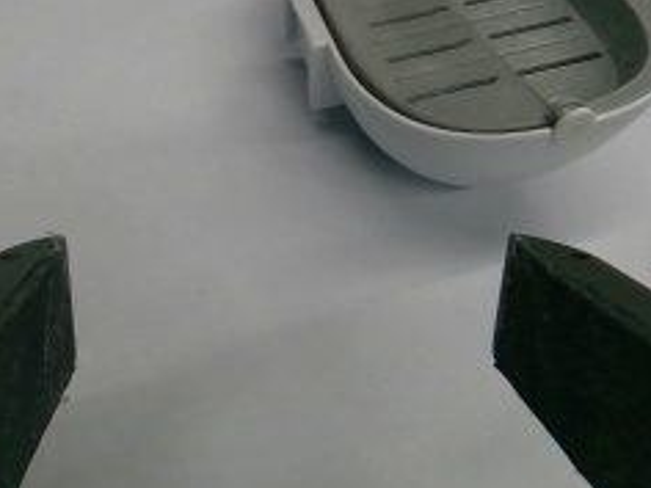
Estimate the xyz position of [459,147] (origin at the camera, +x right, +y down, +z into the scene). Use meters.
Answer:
(0.034, -0.025, 0.164)

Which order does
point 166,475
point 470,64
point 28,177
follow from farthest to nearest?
1. point 470,64
2. point 28,177
3. point 166,475

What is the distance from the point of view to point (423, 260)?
0.569 ft

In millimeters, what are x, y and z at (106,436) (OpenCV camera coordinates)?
(-47, 42, 122)

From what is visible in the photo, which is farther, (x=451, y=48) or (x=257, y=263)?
(x=451, y=48)

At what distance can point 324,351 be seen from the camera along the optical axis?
0.487ft

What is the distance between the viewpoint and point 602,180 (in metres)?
0.214

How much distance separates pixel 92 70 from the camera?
179 mm

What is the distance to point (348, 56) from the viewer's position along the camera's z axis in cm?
17.5

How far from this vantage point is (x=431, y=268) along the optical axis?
172 mm

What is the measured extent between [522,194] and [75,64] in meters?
0.147

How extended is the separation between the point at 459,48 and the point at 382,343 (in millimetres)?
89

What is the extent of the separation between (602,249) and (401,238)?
64mm

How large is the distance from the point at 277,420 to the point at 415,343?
4.2cm

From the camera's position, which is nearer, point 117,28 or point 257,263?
point 257,263

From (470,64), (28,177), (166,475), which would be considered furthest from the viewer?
(470,64)

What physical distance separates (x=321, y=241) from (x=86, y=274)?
6.4 centimetres

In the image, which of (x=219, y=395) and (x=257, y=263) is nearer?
(x=219, y=395)

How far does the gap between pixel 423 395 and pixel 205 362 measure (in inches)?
2.08

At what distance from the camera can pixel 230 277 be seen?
0.154m

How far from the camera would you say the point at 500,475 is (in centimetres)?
14.4

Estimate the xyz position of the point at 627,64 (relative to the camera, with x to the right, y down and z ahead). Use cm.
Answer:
(8.1, -4.9, 17.8)

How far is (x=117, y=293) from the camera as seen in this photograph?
14.1 centimetres
